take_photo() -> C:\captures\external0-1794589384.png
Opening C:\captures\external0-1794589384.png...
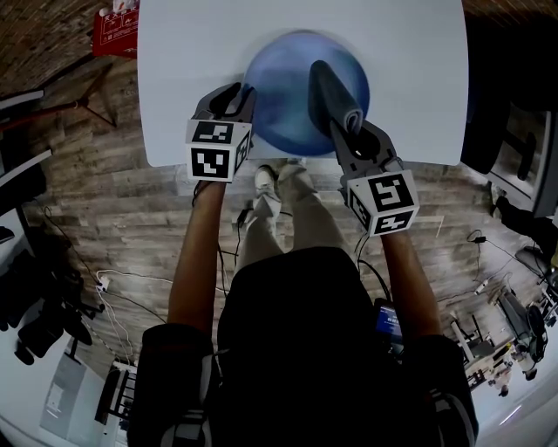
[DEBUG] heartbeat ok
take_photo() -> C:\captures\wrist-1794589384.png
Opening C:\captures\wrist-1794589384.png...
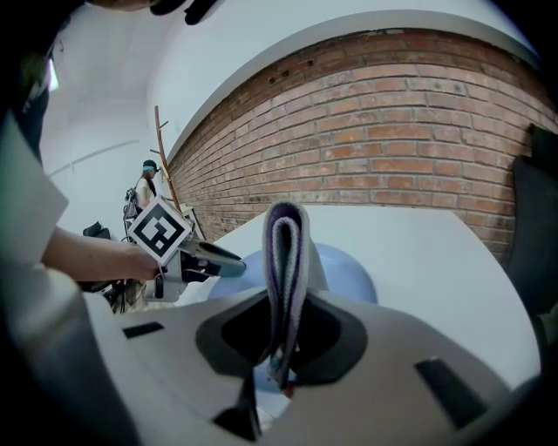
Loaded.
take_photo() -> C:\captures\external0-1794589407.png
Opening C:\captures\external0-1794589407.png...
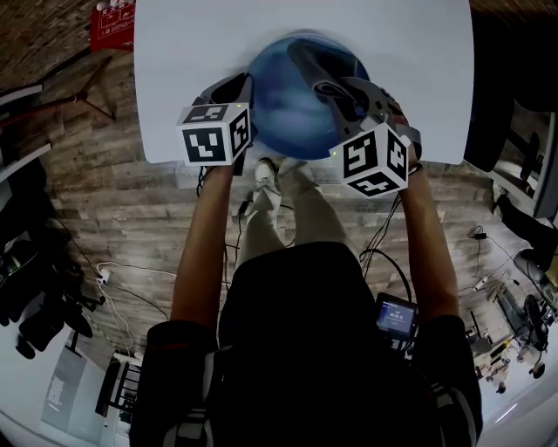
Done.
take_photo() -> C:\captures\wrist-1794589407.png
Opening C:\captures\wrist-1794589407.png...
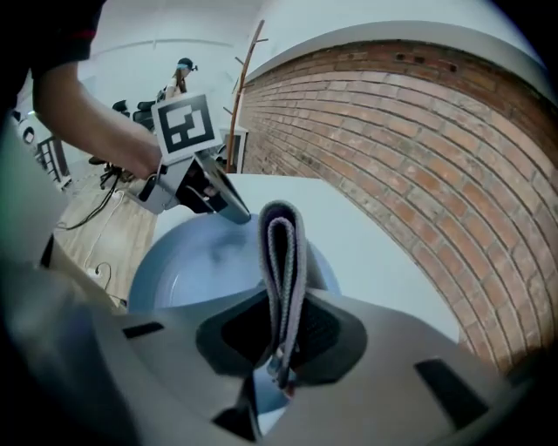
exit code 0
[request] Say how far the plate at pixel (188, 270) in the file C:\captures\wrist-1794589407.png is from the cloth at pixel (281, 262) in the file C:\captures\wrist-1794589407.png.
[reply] They're about 15.4 cm apart.
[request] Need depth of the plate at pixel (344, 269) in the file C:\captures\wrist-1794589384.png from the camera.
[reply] Around 20.0 cm.
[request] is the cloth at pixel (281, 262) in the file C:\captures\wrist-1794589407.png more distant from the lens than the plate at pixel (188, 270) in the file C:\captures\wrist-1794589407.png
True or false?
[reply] False.
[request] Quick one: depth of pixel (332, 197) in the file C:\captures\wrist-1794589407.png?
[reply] The depth is 48.5 cm.
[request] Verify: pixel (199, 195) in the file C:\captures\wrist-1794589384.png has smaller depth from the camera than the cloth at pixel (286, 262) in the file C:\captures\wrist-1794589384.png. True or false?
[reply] False.
